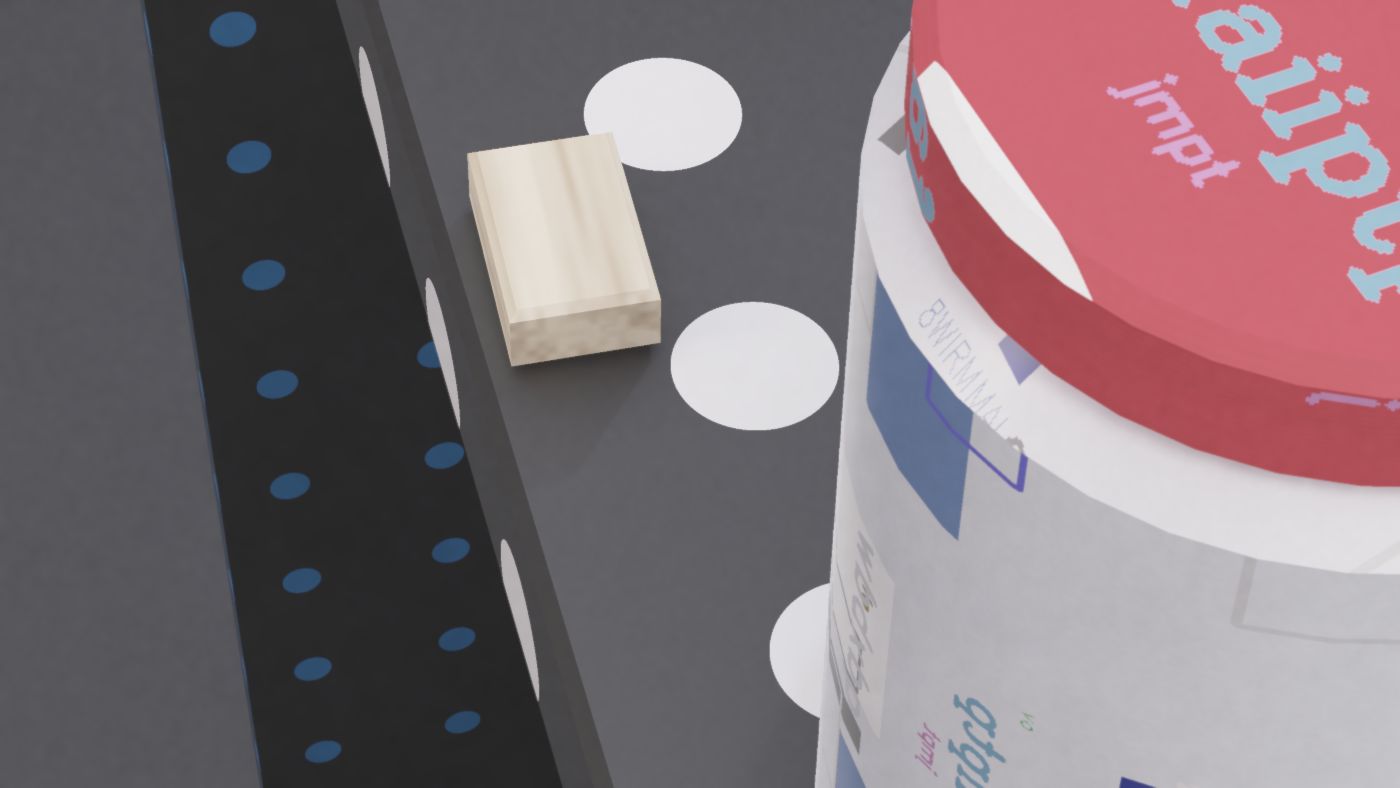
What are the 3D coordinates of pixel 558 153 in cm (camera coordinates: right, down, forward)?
(-1.9, -3.2, 45.5)

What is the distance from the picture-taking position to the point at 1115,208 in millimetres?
273

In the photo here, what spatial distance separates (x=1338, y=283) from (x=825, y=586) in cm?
16.2

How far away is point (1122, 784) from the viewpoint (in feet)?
1.002

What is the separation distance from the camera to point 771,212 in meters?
0.464

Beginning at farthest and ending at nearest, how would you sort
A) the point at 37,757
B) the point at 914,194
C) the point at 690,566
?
the point at 37,757, the point at 690,566, the point at 914,194

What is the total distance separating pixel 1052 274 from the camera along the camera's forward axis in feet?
0.889

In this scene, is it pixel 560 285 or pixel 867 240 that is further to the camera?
pixel 560 285

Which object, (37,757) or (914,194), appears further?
(37,757)

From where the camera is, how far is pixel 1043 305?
0.275m

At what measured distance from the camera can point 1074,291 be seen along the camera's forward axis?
27.0cm

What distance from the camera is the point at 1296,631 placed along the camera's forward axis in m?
0.282

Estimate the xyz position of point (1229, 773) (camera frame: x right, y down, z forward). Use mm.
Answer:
(46, 33, 299)

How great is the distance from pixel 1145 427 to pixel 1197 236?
16mm

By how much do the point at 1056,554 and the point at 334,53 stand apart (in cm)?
74.7

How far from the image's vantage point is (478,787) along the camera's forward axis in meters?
1.329

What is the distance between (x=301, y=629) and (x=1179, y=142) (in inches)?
38.10
